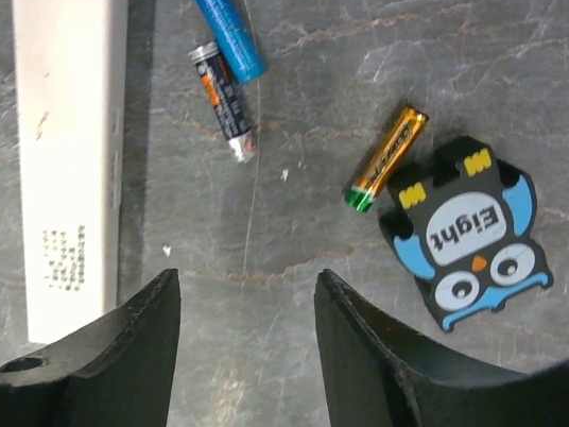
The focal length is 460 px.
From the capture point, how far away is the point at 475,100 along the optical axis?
17.8cm

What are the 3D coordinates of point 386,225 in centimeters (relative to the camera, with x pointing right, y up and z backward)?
(4.0, -0.5, -18.4)

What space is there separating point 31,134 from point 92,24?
0.040m

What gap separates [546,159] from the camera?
0.190 metres

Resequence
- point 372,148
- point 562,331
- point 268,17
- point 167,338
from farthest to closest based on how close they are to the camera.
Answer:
point 562,331
point 372,148
point 268,17
point 167,338

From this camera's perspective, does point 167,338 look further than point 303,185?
No

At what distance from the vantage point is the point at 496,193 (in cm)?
17.1

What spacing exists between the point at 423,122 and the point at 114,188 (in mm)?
113

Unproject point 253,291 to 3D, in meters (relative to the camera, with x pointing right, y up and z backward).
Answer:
(-0.014, -0.034, -0.197)

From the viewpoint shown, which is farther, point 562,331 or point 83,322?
point 562,331

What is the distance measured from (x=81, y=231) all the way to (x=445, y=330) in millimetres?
148

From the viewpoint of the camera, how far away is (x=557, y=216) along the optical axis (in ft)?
0.655

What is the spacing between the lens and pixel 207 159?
175 mm

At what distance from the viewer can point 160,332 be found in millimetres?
109

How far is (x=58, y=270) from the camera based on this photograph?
157mm

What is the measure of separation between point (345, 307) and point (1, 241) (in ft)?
0.481

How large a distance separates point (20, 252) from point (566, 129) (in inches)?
8.77

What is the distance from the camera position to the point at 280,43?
0.163 meters

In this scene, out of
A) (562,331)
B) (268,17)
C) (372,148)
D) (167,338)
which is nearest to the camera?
(167,338)

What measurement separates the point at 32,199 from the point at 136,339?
8.7cm

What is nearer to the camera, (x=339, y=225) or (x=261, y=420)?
(x=339, y=225)

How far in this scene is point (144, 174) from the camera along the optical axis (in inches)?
6.85

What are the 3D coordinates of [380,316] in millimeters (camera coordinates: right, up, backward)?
(21, -23, -104)
